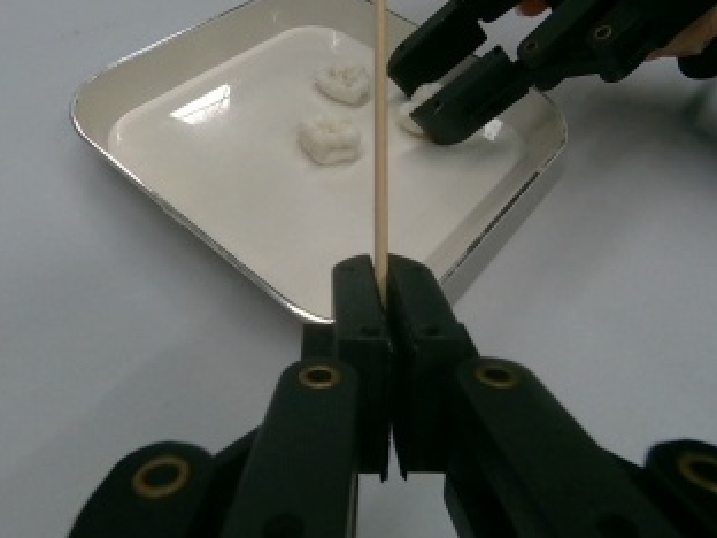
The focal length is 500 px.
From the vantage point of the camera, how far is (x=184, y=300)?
0.508 feet

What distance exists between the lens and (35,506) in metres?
0.116

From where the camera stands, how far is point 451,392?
70 millimetres

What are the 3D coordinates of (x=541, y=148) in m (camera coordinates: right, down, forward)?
(0.075, -0.050, 0.210)

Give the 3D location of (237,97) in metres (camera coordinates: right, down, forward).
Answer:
(-0.052, -0.074, 0.211)

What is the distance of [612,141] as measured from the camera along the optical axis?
233mm

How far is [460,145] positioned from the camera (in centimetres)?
21.3

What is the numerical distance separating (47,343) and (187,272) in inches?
1.80

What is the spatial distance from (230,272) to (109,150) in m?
0.072

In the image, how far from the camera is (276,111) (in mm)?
209

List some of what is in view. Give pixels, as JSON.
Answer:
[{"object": "thin wooden skewer", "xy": [382, 132]}]

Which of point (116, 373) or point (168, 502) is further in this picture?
point (116, 373)

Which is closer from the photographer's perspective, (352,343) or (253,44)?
(352,343)

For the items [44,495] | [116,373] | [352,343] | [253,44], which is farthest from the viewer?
[253,44]

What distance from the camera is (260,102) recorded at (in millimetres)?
211

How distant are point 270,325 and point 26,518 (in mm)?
79

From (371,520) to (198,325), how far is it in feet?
0.243

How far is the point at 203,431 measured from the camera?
0.133 metres
